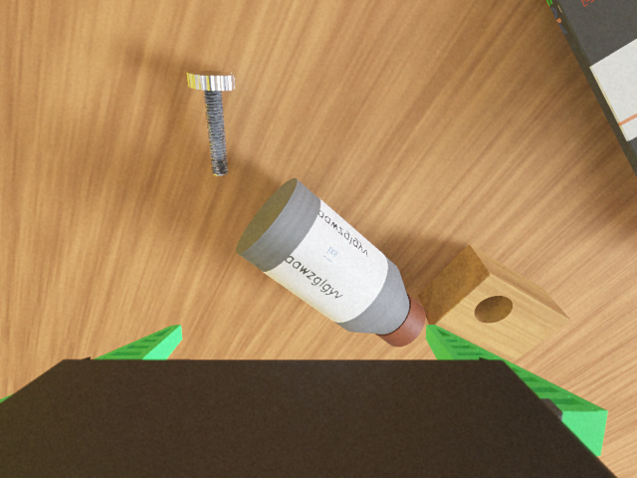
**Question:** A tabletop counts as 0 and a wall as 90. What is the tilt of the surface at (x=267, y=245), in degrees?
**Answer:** 1°

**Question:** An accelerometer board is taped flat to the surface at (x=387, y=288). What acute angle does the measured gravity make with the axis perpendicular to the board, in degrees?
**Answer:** 50°

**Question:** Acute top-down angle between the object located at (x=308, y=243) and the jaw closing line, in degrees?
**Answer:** 45°

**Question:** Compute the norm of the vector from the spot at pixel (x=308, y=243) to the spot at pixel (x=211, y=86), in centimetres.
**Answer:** 7.5 centimetres

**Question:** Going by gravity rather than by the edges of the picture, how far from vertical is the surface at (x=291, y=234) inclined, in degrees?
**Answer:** 63°

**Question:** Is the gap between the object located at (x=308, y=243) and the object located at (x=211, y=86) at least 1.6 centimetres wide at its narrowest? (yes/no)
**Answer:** yes

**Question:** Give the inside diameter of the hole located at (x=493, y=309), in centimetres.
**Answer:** 2.1 centimetres

